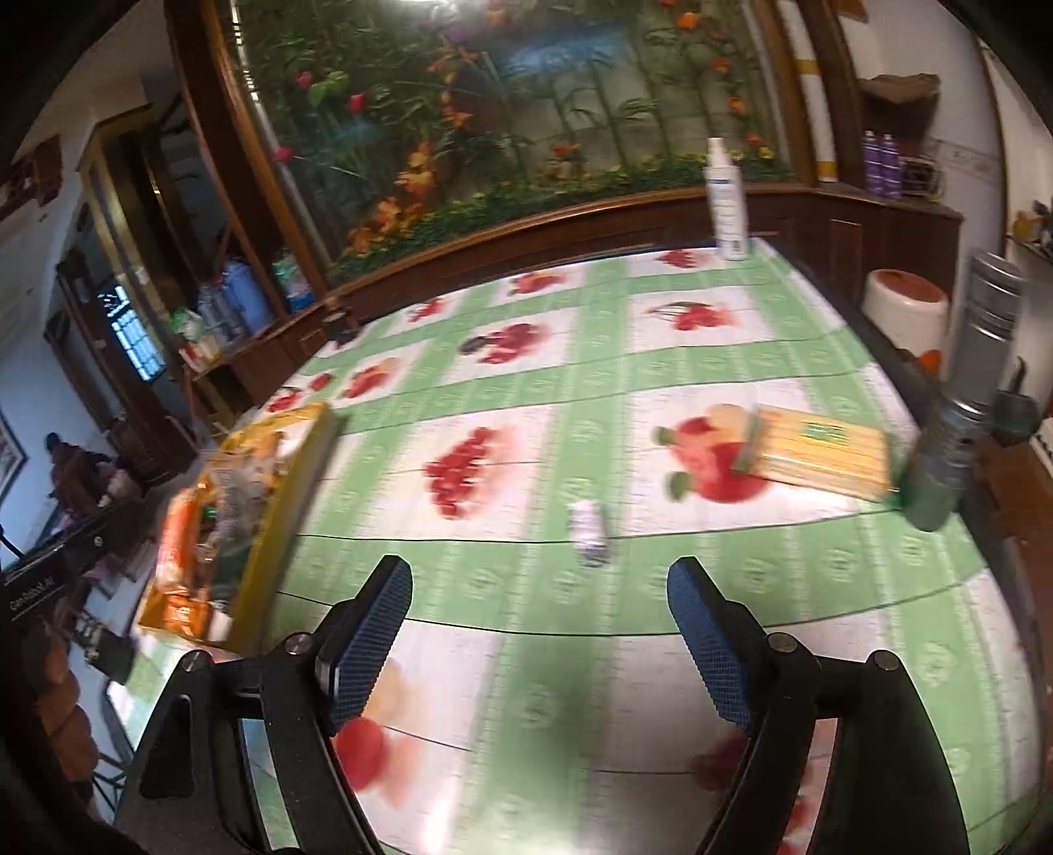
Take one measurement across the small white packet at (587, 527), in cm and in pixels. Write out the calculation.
Real size ≈ 3.8 cm
Endpoints: (583, 499), (593, 566)
Size in pixels = √((593 − 583)² + (566 − 499)²) = 68 px
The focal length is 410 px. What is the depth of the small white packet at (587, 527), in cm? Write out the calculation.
Depth = focal length × real size / size in pixels = 410 × 3.8 / 68 = 22.9 cm
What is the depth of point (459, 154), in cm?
101.6
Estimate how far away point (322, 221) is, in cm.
121.7
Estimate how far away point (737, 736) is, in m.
0.125
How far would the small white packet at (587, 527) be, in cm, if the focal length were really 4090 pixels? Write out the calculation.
Depth = focal length × real size / size in pixels = 4090 × 3.8 / 68 = 228.6 cm
